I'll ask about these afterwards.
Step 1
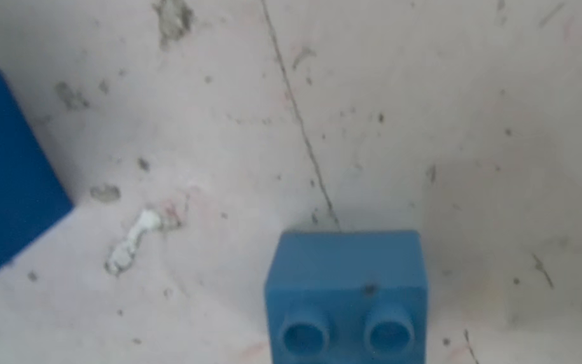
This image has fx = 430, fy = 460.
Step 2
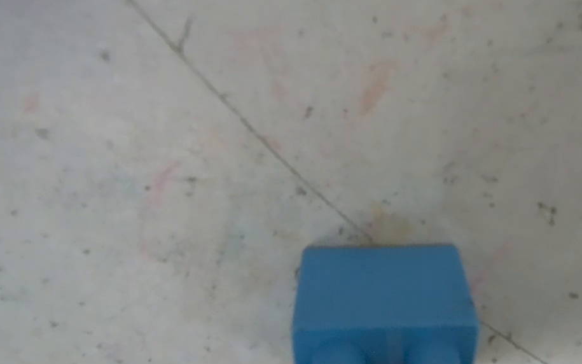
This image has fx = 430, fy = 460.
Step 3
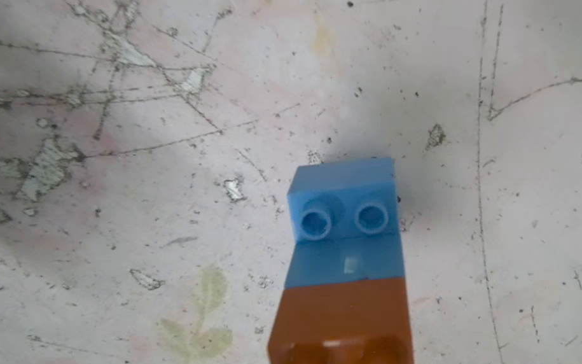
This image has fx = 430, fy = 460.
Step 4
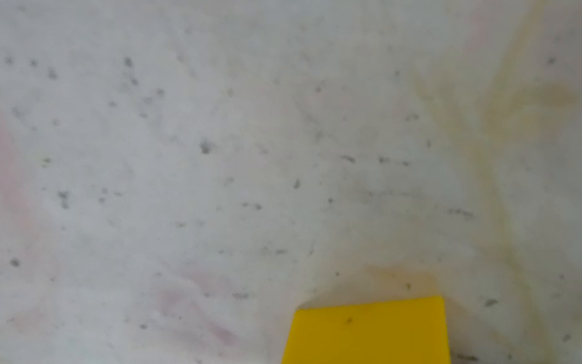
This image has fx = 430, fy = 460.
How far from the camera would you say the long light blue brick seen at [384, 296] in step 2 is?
7.6 cm
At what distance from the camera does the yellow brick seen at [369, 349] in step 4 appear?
8.1 cm
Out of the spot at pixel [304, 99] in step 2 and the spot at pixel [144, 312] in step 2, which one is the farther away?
The spot at pixel [144, 312] in step 2
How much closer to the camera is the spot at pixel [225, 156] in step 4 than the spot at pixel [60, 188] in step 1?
2.6 cm
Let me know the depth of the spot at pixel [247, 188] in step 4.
8.2 cm
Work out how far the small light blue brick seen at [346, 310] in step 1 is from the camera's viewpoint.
8.3 cm
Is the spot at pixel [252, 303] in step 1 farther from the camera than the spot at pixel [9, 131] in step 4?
Yep
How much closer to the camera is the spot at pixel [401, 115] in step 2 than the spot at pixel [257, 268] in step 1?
3.5 cm
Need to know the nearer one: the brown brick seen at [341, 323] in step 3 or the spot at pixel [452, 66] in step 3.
The brown brick seen at [341, 323] in step 3
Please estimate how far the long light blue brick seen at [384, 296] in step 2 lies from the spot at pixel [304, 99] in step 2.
3.5 cm
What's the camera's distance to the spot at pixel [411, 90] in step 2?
7.0 cm
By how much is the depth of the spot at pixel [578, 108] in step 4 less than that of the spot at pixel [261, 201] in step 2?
2.4 cm
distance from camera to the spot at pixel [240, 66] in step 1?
8.9 cm
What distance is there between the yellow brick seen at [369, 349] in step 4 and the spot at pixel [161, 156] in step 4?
5.0 cm
